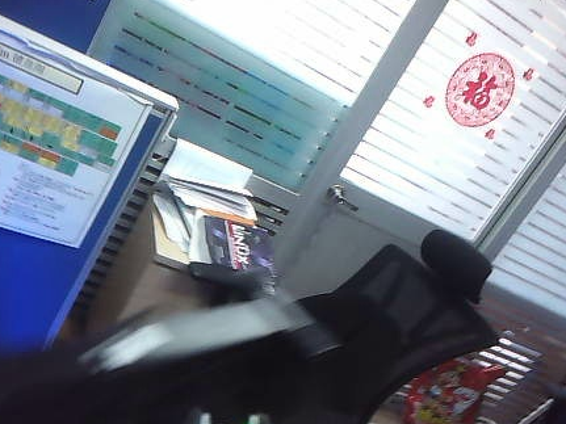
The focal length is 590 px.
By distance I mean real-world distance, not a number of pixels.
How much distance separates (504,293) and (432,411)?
0.55 metres

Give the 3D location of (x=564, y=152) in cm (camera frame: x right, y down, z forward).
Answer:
(97.7, -20.6, 207.2)

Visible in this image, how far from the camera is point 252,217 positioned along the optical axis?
179.2cm

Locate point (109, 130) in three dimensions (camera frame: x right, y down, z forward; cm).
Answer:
(-18.7, -8.8, 64.1)

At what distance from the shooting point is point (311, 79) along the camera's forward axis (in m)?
1.83

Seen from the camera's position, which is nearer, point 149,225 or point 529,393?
point 149,225

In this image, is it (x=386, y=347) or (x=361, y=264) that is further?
(x=361, y=264)

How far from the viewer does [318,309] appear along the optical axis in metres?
1.61

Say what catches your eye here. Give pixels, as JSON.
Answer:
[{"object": "black mesh office chair", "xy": [393, 328]}]

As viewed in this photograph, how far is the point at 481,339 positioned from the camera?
145.2cm

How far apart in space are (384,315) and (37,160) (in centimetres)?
110.4

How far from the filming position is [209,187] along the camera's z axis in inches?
70.65

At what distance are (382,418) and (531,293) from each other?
0.74m

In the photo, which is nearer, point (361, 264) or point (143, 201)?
point (143, 201)

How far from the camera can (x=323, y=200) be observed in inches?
77.79

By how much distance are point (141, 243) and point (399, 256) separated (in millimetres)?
733

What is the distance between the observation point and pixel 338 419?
4.212ft

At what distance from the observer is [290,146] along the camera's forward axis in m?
1.90
